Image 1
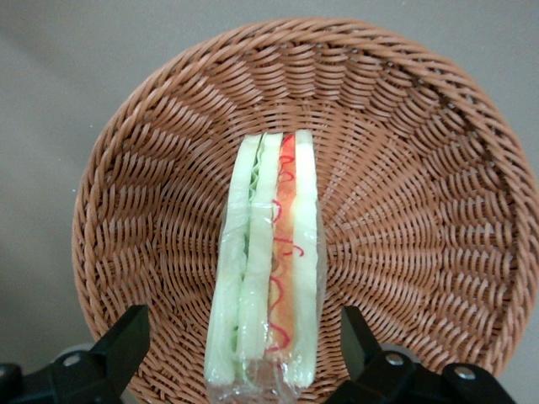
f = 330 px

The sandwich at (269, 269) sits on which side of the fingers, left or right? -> Right.
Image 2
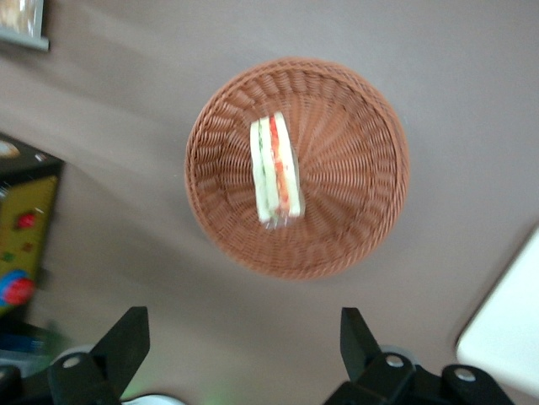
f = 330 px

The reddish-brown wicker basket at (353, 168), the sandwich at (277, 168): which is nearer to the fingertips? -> The sandwich.
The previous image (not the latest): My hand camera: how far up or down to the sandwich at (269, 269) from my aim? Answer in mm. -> Up: 23 millimetres.
